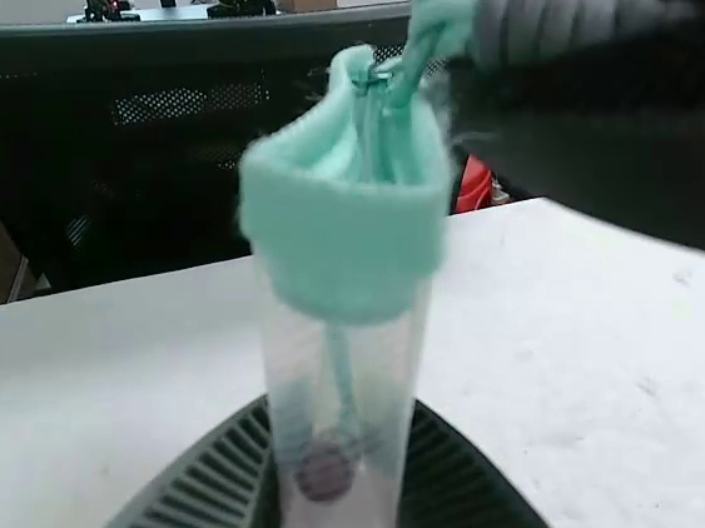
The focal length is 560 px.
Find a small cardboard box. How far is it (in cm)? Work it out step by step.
Position in the image: (303, 1)
Endpoints: (283, 3), (335, 0)
Size in the image = sqrt((335 - 283)^2 + (3 - 0)^2) = 52 px
Real size: about 17.5 cm
Depth = focal length * real size / size in the image = 560 * 17.5 / 52 = 188.5 cm
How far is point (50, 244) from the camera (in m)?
0.543
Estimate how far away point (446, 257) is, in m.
0.467
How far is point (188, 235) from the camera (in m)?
0.550
